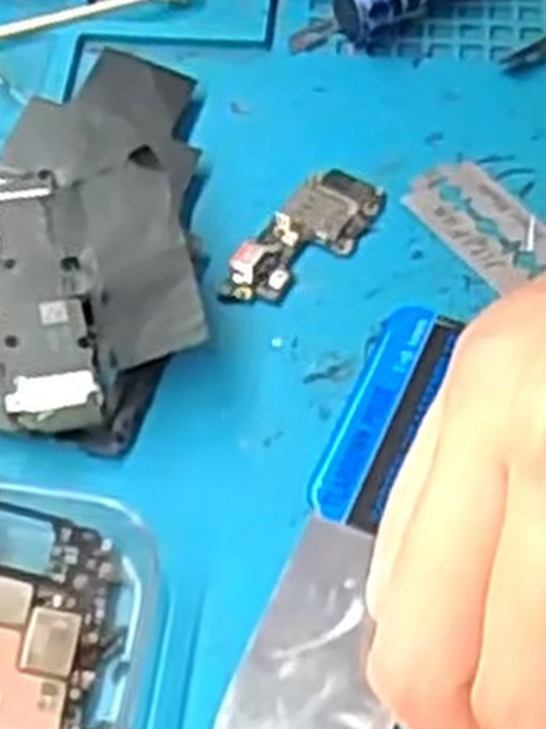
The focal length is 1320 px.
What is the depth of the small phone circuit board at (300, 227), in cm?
29.9
